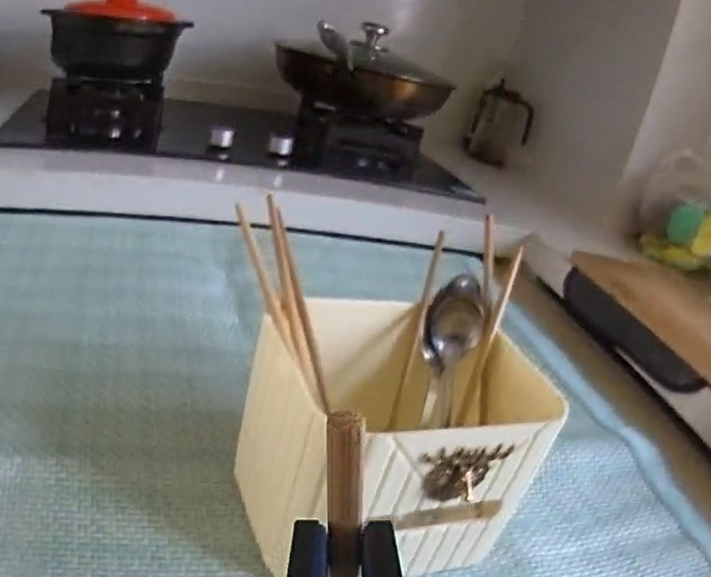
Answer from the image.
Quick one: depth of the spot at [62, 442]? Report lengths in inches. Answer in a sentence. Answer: The spot at [62, 442] appears at a camera distance of 15.0in.
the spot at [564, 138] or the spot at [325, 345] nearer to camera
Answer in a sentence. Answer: Comparing the spot at [564, 138] and the spot at [325, 345], the smaller distance from the camera belongs to the spot at [325, 345].
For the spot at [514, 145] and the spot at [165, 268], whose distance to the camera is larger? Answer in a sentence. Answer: Of the spot at [514, 145] and the spot at [165, 268], the one with the larger depth is the spot at [514, 145].
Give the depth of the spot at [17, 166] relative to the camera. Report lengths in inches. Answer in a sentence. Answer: From where the picture was taken, the spot at [17, 166] is about 26.3in away.
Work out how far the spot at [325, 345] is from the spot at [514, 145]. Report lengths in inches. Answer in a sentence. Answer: The spot at [325, 345] and the spot at [514, 145] sit about 42.3in from each other.
